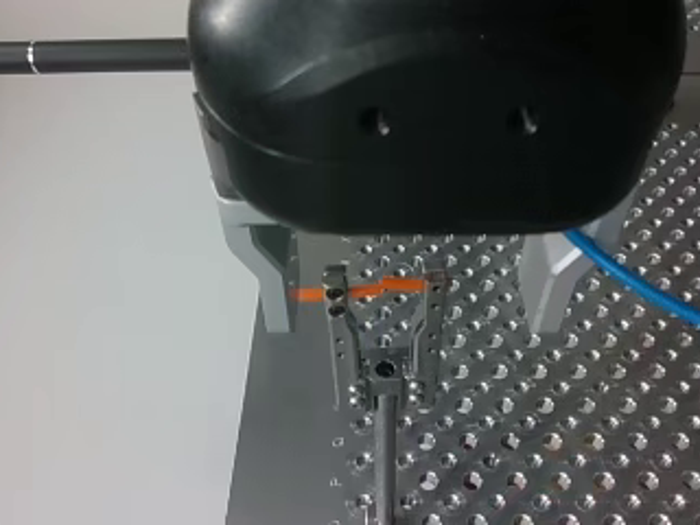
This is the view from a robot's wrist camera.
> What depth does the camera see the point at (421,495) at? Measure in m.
0.30
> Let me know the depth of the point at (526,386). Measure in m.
0.34
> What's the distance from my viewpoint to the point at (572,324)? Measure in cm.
36
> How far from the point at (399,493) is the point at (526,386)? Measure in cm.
9
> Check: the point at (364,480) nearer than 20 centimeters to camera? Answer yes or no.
No.
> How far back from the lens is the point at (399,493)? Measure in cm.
30
